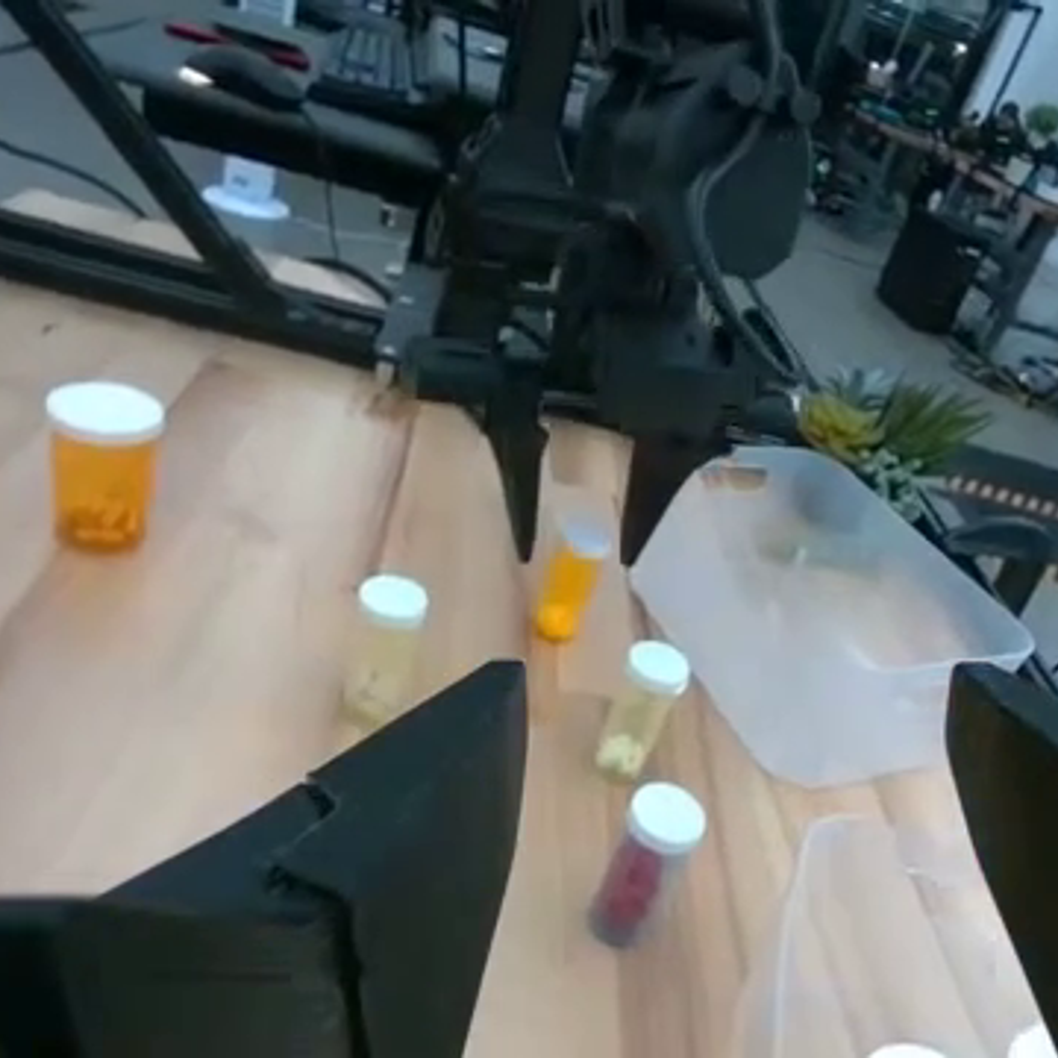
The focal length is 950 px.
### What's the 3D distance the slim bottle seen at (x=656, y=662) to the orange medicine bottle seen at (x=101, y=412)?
0.260 m.

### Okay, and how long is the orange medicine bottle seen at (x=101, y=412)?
0.075 m.

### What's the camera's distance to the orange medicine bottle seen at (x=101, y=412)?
0.403 m.

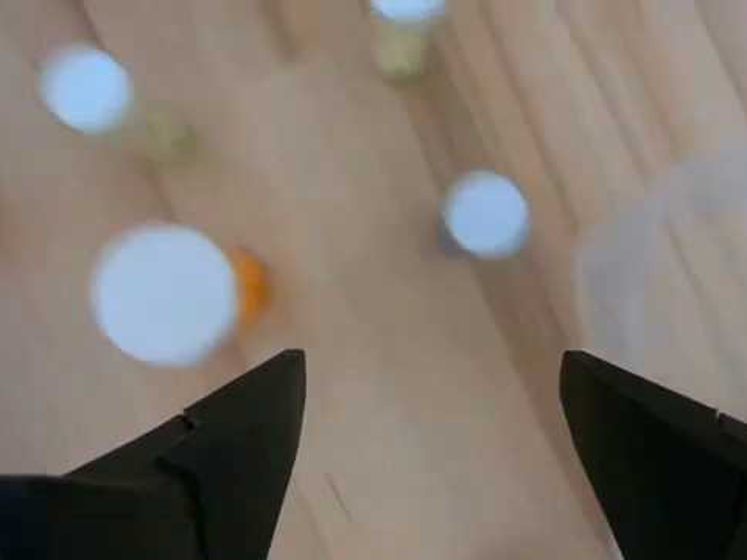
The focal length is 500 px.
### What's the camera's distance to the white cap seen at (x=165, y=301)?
0.158 m.

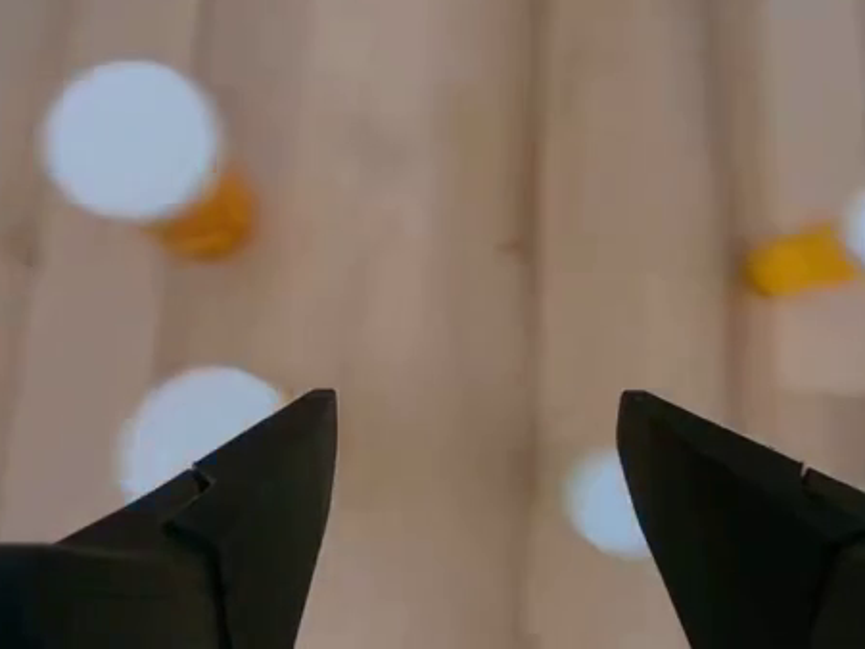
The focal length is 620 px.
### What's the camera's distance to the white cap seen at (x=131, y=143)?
0.160 m.

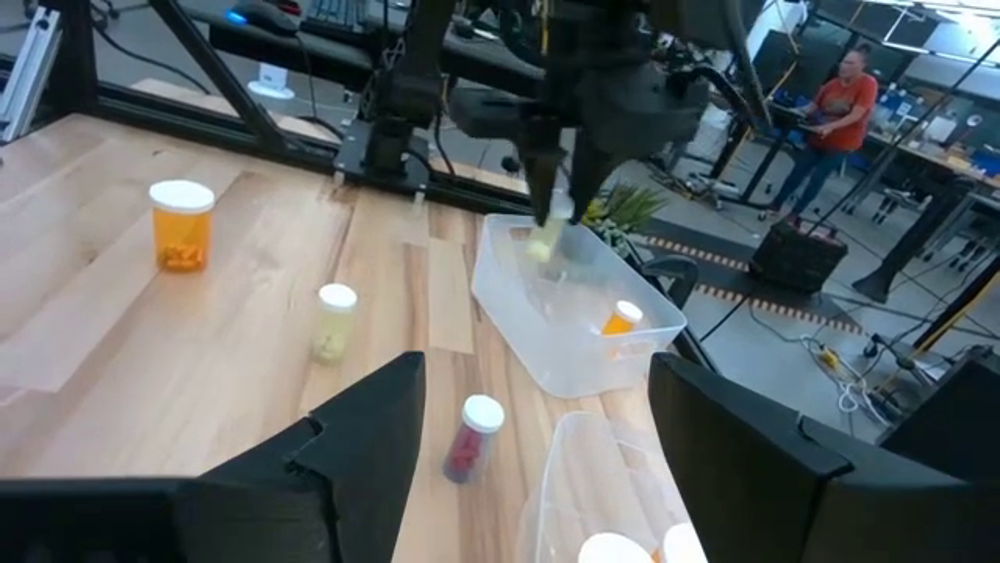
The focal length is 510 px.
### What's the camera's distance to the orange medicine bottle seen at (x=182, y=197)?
0.395 m.

